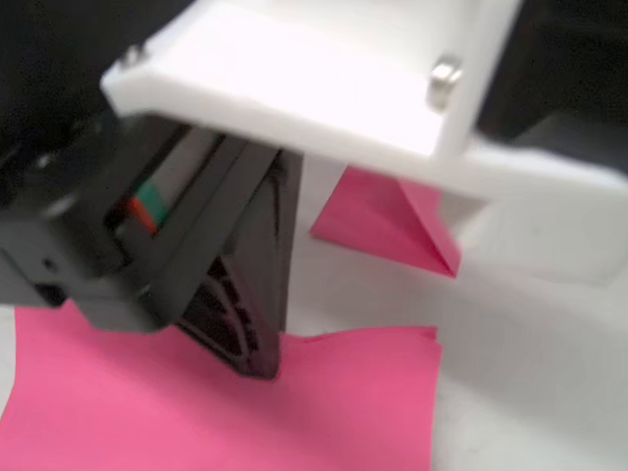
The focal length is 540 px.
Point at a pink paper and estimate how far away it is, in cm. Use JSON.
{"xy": [132, 429], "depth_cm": 19.1}
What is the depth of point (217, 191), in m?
0.104
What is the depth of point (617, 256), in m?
0.086
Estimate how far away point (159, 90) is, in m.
0.088
